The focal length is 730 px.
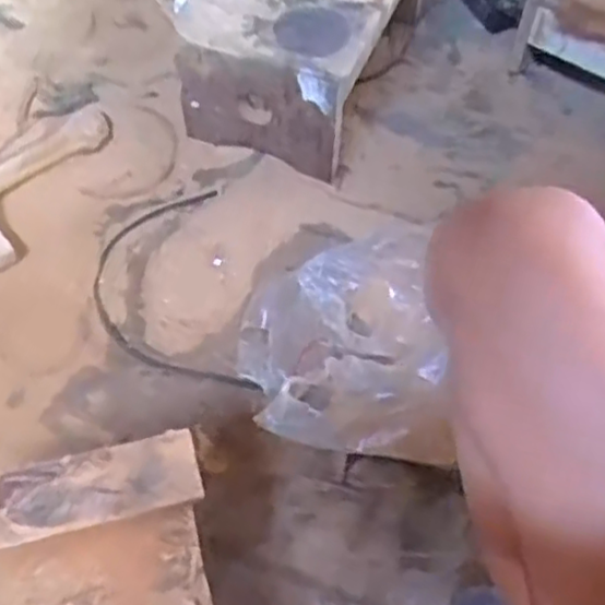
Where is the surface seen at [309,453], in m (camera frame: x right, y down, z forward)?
(0.007, 0.156, 0.764)

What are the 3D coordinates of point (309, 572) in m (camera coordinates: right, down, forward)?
(0.007, 0.261, 0.716)

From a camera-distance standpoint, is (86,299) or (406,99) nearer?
(86,299)

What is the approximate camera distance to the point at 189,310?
86.9cm

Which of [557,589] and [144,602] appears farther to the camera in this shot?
[144,602]

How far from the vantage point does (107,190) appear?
97.5 centimetres

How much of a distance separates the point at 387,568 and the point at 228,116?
22.93 inches

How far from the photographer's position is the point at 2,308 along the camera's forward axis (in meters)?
0.851

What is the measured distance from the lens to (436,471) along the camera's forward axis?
75.7 centimetres

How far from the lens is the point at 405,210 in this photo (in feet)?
3.167

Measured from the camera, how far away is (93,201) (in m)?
0.963

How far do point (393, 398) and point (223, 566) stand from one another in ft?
0.754

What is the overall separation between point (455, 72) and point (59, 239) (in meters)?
0.627

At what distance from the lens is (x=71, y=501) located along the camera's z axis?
1.880 feet

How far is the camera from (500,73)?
42.39 inches

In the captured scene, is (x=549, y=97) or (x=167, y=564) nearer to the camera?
(x=167, y=564)

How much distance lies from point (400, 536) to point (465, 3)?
0.842m

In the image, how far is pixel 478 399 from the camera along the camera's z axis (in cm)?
40.0

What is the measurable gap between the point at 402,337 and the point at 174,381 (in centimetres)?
26.4

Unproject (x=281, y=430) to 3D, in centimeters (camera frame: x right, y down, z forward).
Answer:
(-2.2, 13.4, 77.0)

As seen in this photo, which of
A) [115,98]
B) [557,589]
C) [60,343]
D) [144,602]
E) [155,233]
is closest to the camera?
[557,589]

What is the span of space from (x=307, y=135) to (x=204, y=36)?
0.174 meters

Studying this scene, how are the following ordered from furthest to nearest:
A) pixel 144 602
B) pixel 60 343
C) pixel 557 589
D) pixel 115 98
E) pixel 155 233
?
pixel 115 98
pixel 155 233
pixel 60 343
pixel 144 602
pixel 557 589
